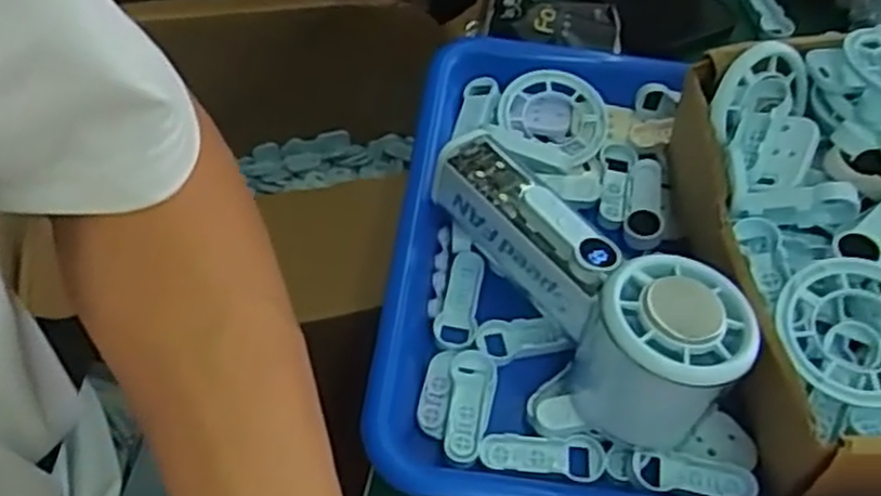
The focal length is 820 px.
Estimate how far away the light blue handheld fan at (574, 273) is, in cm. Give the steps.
Edge pixels: (433, 177), (752, 367)
Actual size ≈ 14.9 cm
Size in pixels = √((752 - 433)² + (367 - 177)²) = 371 px
Depth = focal length × actual size / size in pixels = 820 × 14.9 / 371 = 32.9 cm
